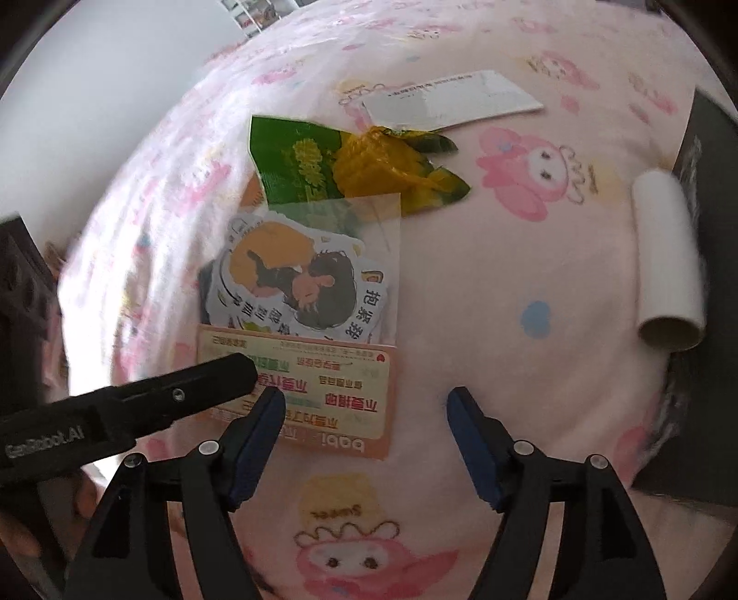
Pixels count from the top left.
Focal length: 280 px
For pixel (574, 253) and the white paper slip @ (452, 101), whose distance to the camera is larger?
I think the white paper slip @ (452, 101).
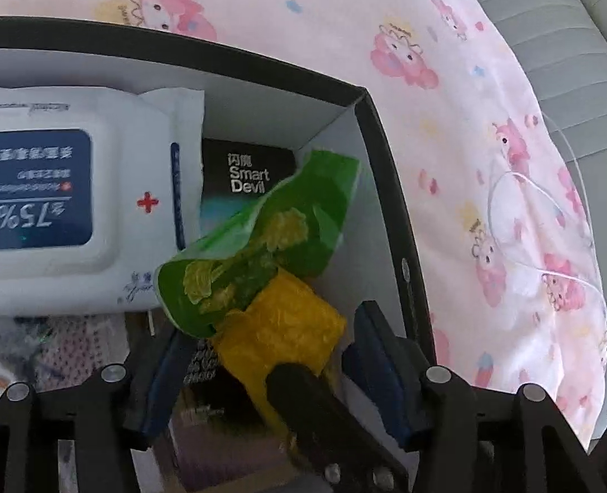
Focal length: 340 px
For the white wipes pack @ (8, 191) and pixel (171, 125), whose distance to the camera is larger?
I think pixel (171, 125).
